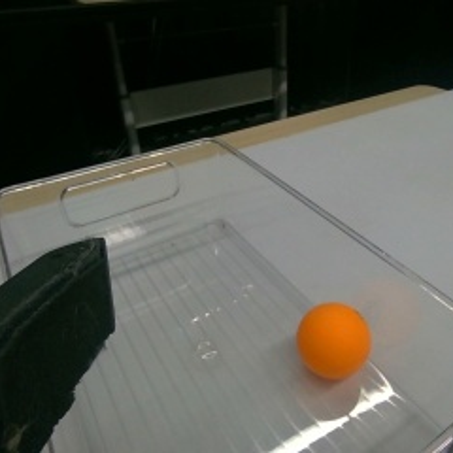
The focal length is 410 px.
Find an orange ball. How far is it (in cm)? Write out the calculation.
Pixel: (333, 336)
Edges: (333, 302), (333, 378)
Span in the image = 378 - 302 = 76 px
Real span ~ 3.9 cm
Distance = focal length * real span / span in the image = 410 * 3.9 / 76 = 21.0 cm
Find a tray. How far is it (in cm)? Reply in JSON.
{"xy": [233, 253], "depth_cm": 33.0}
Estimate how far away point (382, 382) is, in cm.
23.5
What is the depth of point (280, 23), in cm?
178.1
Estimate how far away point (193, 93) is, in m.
1.836
